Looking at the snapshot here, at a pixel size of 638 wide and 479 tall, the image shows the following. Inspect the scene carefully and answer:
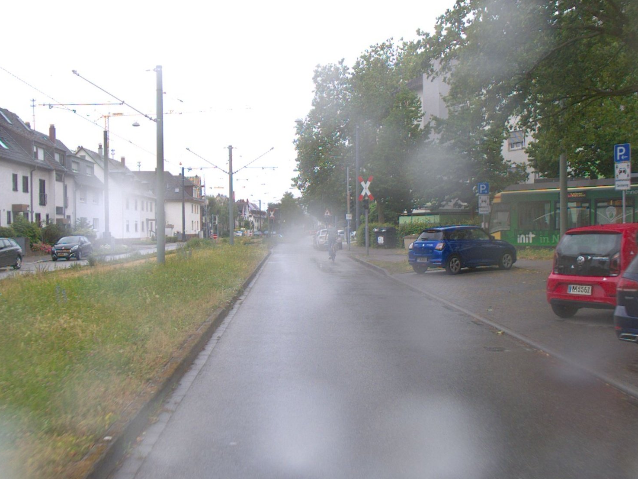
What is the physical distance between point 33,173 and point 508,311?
51.6m

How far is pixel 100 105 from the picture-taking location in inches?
969

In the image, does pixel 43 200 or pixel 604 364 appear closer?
pixel 604 364

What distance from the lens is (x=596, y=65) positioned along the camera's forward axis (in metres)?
24.6

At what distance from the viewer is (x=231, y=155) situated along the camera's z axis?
4885cm

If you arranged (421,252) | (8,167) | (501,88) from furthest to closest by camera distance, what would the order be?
(8,167)
(501,88)
(421,252)

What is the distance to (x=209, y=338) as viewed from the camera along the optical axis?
9.67 meters

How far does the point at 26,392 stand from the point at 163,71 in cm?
2092

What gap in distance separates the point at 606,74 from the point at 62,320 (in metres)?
21.5

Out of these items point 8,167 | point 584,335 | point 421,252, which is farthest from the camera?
point 8,167

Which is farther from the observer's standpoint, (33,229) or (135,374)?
(33,229)

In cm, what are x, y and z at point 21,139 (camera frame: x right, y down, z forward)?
(-2468, -789, 5710)

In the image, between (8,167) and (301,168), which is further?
(301,168)

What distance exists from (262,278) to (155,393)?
16.3 meters

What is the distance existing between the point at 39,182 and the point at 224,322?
51.2m

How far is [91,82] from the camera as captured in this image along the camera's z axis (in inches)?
969

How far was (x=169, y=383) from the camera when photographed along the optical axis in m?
6.50

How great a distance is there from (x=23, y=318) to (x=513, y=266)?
1856 cm

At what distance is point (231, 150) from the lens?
160 ft

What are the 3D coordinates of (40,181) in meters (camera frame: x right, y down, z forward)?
(-23.41, -4.61, 57.81)

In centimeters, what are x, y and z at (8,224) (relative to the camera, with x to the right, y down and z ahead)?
(-2306, -104, 5117)

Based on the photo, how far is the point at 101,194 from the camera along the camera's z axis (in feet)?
251

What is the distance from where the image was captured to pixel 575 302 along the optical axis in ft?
35.7
